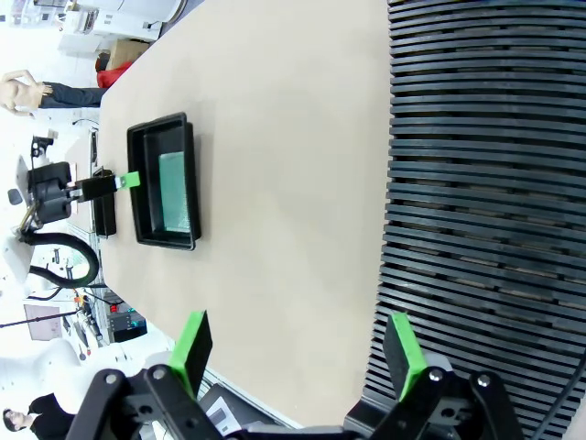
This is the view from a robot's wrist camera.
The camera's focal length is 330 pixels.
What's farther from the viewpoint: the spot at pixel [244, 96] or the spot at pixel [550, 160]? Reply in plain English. Out of the spot at pixel [244, 96] and the spot at pixel [550, 160], the one further from the camera is the spot at pixel [244, 96].
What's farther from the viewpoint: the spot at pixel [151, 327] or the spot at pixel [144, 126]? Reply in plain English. Out of the spot at pixel [151, 327] and the spot at pixel [144, 126], the one further from the camera is the spot at pixel [151, 327].
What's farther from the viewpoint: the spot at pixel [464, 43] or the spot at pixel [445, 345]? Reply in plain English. Out of the spot at pixel [464, 43] and the spot at pixel [445, 345], the one further from the camera is the spot at pixel [445, 345].
